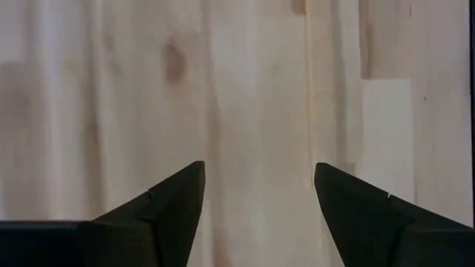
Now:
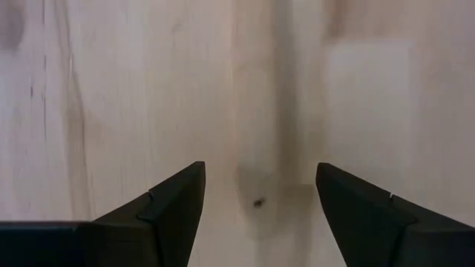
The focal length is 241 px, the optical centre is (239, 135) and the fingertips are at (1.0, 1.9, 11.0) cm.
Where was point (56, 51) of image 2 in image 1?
[204, 82]
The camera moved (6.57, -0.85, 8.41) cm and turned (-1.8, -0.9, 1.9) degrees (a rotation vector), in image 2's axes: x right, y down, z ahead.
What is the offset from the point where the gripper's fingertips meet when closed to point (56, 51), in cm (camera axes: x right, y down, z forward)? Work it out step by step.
In image 1: (204, 82)
Lens distortion: small
Without the rotation = (204, 82) rotated by (1.8, 0.9, -1.9) degrees = (206, 75)
Disparity in x = 206 - 56 = 150 px
Pixels from centre = 206 - 239 = -33 px
Depth = (focal length * move right - pixels from centre * move ahead) / disparity = (241 * 6.57 - (-33) * 8.41) / 150 = (1583.37 - (-277.53)) / 150 = 1860.9 / 150 = 12.4 cm
Right of the camera = (x - centre x) * depth / focal length = (56 - 239) * 12.4 / 241 = -9.4 cm
Down from the camera = (y - centre y) * depth / focal length = (51 - 135) * 12.4 / 241 = -4.3 cm
From the fingertips = (right, down, depth) - fingertips = (-9.4, -4.3, 12.4) - (1.0, 1.9, 11.0) = (-10.4, -6.2, 1.4) cm
Between the fingers? no
